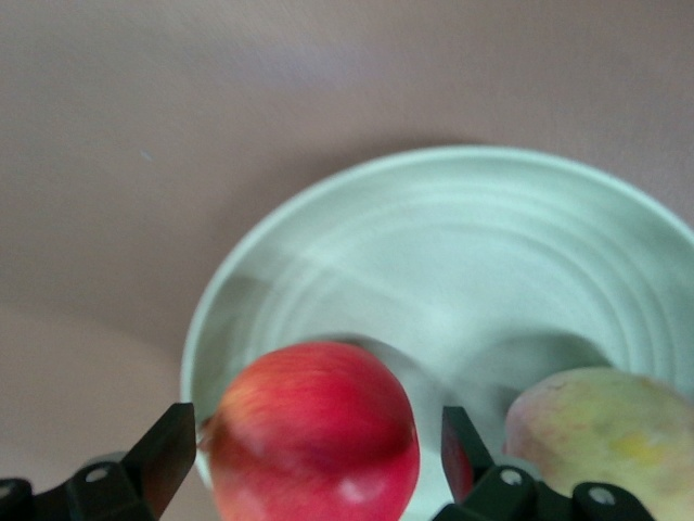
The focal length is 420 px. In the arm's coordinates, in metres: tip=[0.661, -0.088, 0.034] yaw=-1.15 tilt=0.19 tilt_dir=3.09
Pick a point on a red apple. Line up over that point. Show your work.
Red apple: at (315, 434)
Going straight down, the gripper lands at: (322, 415)
Error right in the image: about 0.001 m
Error up in the image: about 0.010 m, ignoring height (the point only appears below the landing spot because of the viewpoint)
Image right, in the arm's axes = (cos(yaw), sin(yaw)) = (cos(-1.15), sin(-1.15)) = (0.408, -0.913)
Image up, in the arm's axes = (-sin(yaw), cos(yaw)) = (0.913, 0.408)
Move = error right * image right + error up * image up = 0.001 * (0.408, -0.913) + 0.010 * (0.913, 0.408) = (0.010, 0.003) m
Goal = tip + move = (0.661, -0.088) + (0.010, 0.003) = (0.671, -0.085) m
Length of the move = sqrt(0.010^2 + 0.003^2) = 0.010 m
Lined up before the move (within 0.02 m)? 0.010 < 0.02, so yes
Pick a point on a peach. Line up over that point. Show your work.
Peach: at (607, 429)
Going straight down, the gripper lands at: (322, 415)
Error right in the image: about 0.100 m
Error up in the image: about 0.008 m, ignoring height (the point only appears below the landing spot because of the viewpoint)
Image right, in the arm's axes = (cos(yaw), sin(yaw)) = (cos(-1.15), sin(-1.15)) = (0.408, -0.913)
Image up, in the arm's axes = (-sin(yaw), cos(yaw)) = (0.913, 0.408)
Move = error right * image right + error up * image up = 0.100 * (0.408, -0.913) + 0.008 * (0.913, 0.408) = (0.048, -0.088) m
Goal = tip + move = (0.661, -0.088) + (0.048, -0.088) = (0.709, -0.176) m
Length of the move = sqrt(0.048^2 + (-0.088)^2) = 0.100 m
Lined up before the move (within 0.02 m)? 0.100 >= 0.02, so no
